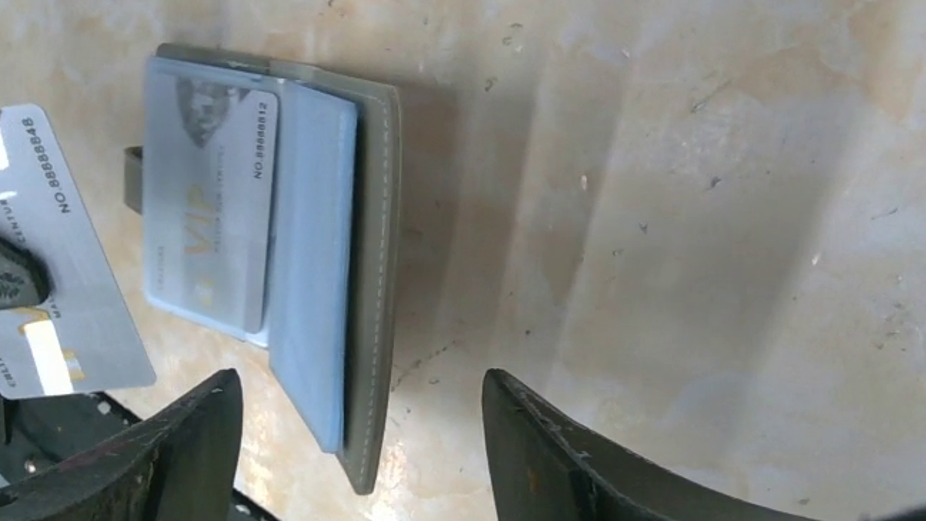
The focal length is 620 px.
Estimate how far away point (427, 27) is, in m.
0.17
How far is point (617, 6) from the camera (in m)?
0.14
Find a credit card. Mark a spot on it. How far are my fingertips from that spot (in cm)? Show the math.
Where the fingertips would meet: at (362, 380), depth: about 14.9 cm
Credit card: at (211, 116), depth: about 20.9 cm
Ahead = object depth - fingertip depth = 20.9 - 14.9 = 6.0 cm
Right of the fingertips: about -5.3 cm
Down from the fingertips: about -8.1 cm
Distance = sqrt(ahead^2 + right^2 + down^2) = sqrt(6.0^2 + (-5.3)^2 + (-8.1)^2) = 11.4 cm
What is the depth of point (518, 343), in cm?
17.4
